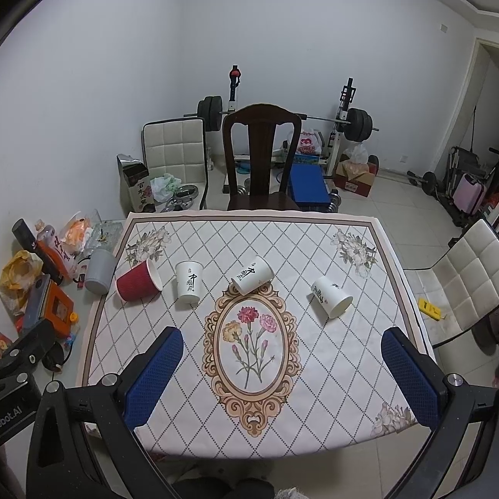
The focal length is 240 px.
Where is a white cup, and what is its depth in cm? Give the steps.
Location: (329, 295)
Endpoints: (312, 285), (345, 310)
Apparent size = sqrt((345 - 312)^2 + (310 - 285)^2) = 41 px
Actual size ≈ 10.0 cm
Depth = focal length * actual size / apparent size = 240 * 10.0 / 41 = 58.5 cm
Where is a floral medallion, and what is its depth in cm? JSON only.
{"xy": [250, 357], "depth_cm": 48.2}
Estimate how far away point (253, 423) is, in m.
0.389
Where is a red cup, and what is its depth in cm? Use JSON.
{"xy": [142, 281], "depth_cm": 48.8}
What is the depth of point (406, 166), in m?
2.564
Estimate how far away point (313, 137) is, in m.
1.958
